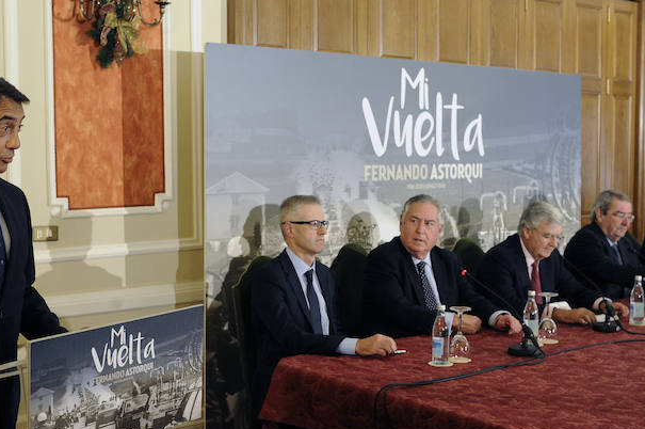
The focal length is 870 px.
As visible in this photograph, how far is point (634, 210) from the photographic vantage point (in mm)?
7176

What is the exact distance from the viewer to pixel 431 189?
16.8 feet

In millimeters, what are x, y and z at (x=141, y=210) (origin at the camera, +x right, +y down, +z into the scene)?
(-907, -19, 4344)

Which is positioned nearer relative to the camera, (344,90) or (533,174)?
(344,90)

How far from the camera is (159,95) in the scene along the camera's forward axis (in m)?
4.36

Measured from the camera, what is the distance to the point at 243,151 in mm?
4205

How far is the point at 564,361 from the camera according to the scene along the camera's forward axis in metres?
3.13

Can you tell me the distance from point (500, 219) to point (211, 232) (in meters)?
2.12

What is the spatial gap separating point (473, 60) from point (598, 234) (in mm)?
1533

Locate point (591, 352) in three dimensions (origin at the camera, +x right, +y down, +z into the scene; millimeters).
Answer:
(1003, 516, 3280)

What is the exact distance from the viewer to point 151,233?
440 cm

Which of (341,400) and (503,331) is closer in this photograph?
(341,400)

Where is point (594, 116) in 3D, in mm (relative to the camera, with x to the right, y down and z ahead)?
(2102, -754, 6835)

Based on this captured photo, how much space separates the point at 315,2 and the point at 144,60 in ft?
4.03

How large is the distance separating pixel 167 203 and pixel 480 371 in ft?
6.82

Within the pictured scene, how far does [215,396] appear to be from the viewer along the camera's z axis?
4.20 meters

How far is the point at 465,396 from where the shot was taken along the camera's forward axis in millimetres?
2649

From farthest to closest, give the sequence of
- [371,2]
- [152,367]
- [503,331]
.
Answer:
[371,2]
[503,331]
[152,367]

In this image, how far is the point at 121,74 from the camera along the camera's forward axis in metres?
4.21

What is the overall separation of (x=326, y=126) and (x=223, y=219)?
0.81m

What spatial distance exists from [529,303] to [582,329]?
46cm

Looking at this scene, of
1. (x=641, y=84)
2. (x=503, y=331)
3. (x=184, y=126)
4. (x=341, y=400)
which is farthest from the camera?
(x=641, y=84)
